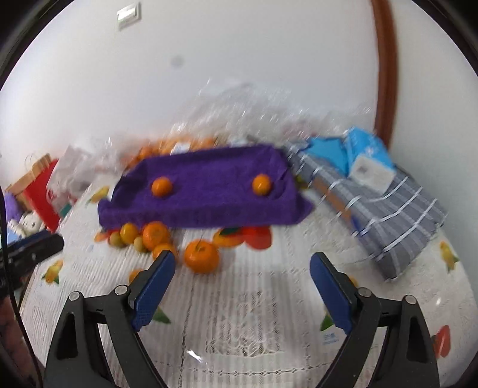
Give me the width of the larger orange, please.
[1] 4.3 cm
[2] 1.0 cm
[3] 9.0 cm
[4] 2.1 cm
[1] 4.3 cm
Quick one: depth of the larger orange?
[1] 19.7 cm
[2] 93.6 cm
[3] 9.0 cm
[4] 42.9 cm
[1] 19.7 cm
